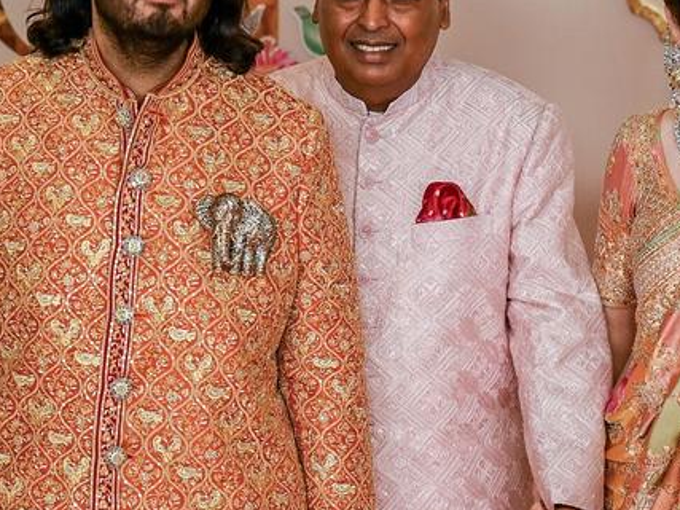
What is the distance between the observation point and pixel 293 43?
15.1ft

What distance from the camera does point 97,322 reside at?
292cm

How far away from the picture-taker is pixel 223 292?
297 cm

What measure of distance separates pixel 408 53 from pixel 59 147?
0.84 m

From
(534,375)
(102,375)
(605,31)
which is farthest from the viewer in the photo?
(605,31)

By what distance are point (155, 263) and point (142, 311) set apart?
80 millimetres

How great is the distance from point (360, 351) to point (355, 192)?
0.56 m

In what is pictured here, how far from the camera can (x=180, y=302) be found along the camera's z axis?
2.95 m

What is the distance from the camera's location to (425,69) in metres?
3.69

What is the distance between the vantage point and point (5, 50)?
4.69m

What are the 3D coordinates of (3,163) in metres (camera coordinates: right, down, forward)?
(-0.54, -0.15, 2.99)

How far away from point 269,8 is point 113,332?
183cm

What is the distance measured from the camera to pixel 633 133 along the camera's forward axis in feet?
11.8

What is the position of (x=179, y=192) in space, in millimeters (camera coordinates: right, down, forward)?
(-260, -102, 2988)

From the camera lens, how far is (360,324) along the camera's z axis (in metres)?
3.22

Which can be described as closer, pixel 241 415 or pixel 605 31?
pixel 241 415

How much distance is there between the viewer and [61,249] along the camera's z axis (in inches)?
116

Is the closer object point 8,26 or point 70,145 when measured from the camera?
point 70,145

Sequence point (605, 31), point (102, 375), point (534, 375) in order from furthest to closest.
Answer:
point (605, 31), point (534, 375), point (102, 375)

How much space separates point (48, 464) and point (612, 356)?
1245mm

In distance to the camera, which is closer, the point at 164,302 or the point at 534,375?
the point at 164,302

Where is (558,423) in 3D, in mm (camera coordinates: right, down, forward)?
(408, 315, 3445)

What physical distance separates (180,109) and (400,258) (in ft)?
2.17
